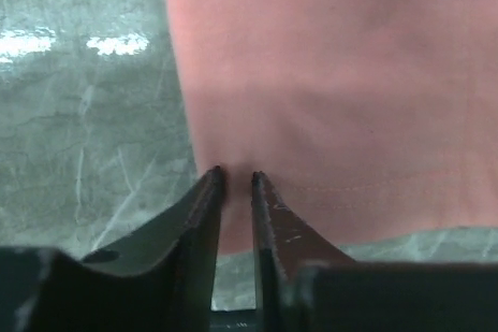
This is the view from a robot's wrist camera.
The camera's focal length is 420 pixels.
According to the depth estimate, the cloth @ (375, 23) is 13.1 cm from the camera.
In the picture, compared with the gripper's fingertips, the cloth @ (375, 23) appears higher.
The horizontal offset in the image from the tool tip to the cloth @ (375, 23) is 4.4 cm to the right.
